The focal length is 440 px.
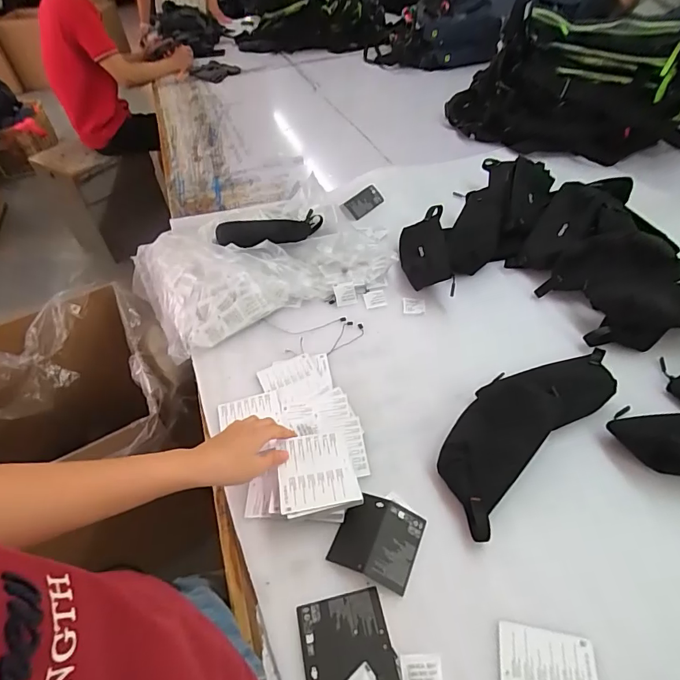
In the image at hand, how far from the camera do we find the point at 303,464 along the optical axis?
0.550 meters

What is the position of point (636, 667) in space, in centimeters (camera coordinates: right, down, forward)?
(29.2, 32.2, 43.3)

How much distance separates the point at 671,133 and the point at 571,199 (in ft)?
2.067

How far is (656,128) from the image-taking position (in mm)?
1165

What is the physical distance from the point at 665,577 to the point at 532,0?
141.1 cm

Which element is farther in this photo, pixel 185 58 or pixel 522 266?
pixel 185 58

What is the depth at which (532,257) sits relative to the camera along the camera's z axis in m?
0.862

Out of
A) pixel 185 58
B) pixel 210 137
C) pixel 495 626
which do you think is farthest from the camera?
pixel 185 58

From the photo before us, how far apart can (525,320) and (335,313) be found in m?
0.331

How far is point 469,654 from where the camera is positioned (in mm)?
439

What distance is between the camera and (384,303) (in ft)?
2.636

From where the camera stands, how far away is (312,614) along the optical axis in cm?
46.7

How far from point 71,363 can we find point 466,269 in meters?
1.006

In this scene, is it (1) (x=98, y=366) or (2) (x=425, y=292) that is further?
(1) (x=98, y=366)

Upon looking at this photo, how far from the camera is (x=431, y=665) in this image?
17.03 inches

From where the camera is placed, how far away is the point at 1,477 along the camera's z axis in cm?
36.7

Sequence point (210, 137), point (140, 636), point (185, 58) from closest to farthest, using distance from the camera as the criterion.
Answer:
point (140, 636), point (210, 137), point (185, 58)

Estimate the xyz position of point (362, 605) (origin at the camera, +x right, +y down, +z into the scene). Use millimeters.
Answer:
(25, 284, 471)

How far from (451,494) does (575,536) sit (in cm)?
15.1

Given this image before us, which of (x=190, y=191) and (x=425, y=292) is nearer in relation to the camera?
(x=425, y=292)

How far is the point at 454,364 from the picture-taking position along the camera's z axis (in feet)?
2.253

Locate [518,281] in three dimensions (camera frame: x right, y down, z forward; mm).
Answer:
(339, -111, 825)

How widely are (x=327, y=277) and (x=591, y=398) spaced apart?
485 mm
